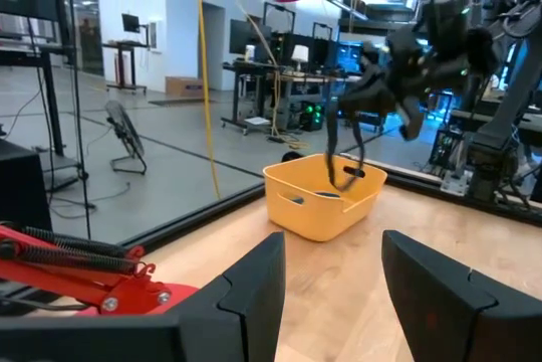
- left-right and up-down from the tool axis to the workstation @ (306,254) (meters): left: 0.005, then down: 0.180
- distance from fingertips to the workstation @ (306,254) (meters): 0.331
